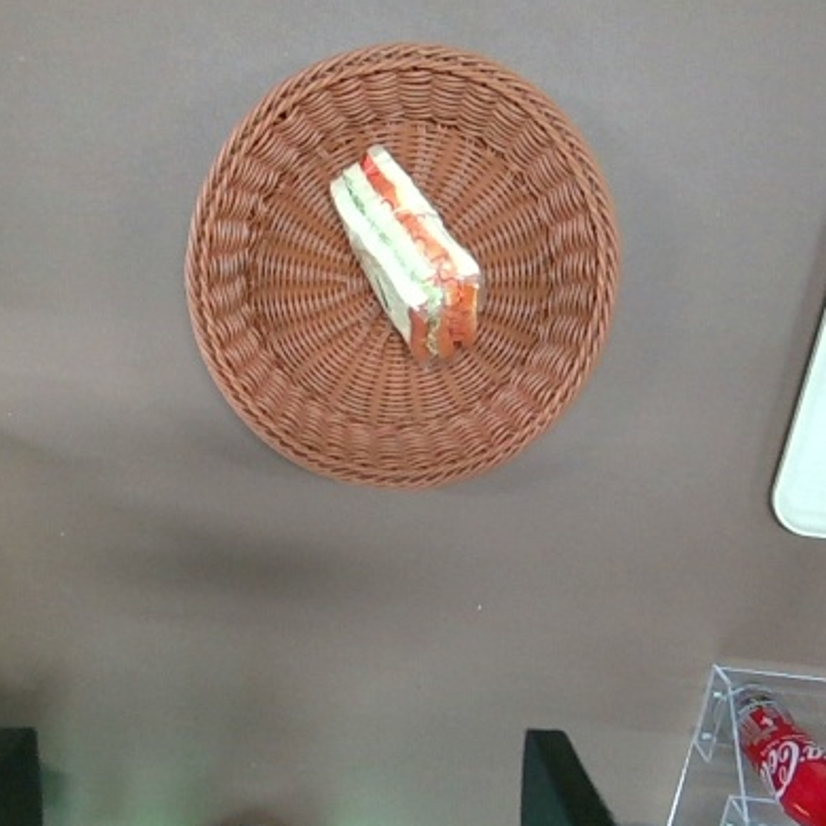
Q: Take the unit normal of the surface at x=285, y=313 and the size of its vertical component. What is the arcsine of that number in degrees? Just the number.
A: 86
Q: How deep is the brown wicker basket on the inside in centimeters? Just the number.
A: 5
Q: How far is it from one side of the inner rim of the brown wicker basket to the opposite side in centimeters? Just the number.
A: 27
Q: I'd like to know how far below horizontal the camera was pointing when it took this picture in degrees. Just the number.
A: 78
